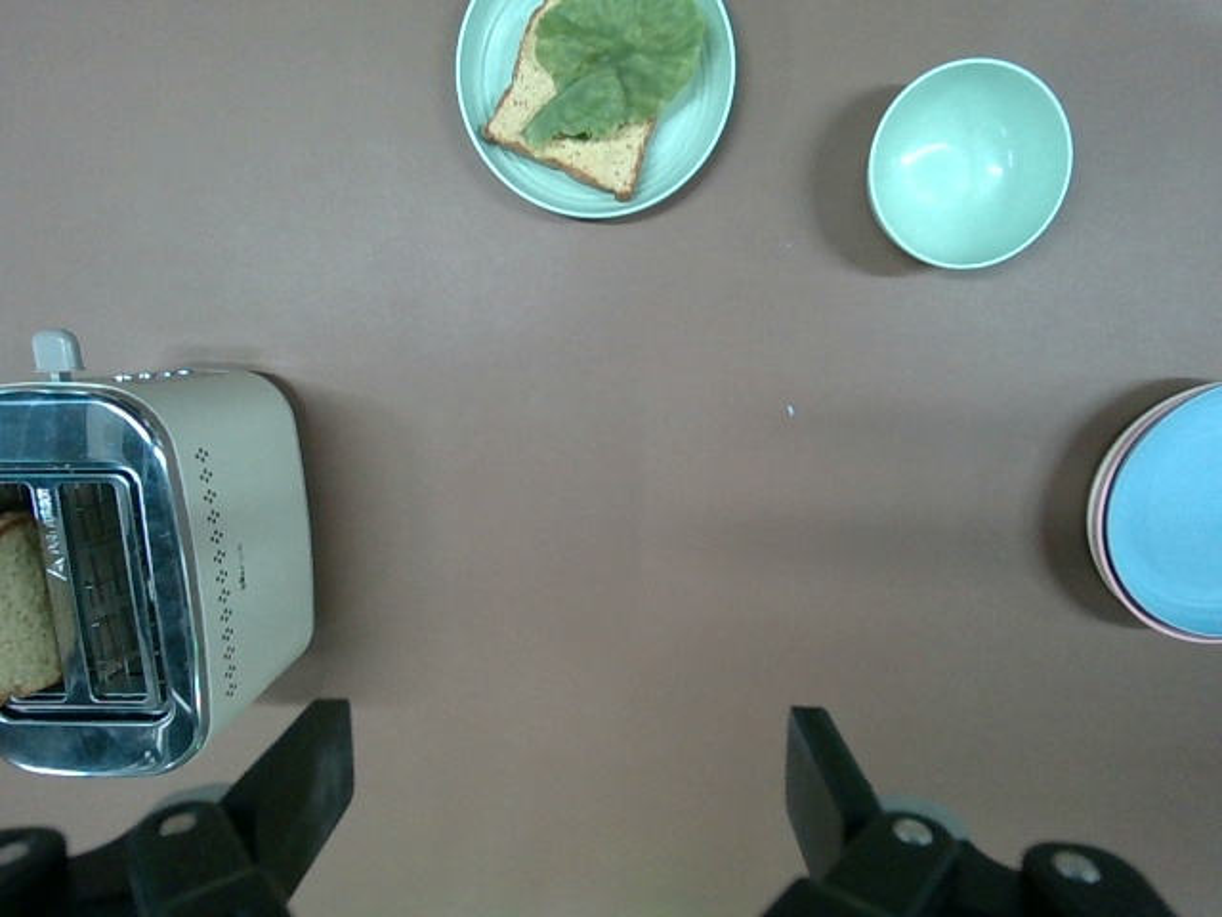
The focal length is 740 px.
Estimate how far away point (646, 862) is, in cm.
65.8
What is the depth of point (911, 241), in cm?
52.2
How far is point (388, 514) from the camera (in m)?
0.61
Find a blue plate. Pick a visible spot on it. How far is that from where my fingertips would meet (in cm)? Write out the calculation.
Where the fingertips would meet: at (570, 746), depth ≈ 16.4 cm
Blue plate: at (1165, 501), depth ≈ 55.6 cm
Ahead = object depth − fingertip depth = 55.6 − 16.4 = 39.2 cm
Right of the fingertips ≈ 42.7 cm
Down from the fingertips ≈ -3.6 cm
Total distance = √(ahead² + right² + down²) = √(39.2² + 42.7² + (-3.6)²) = 58.1 cm
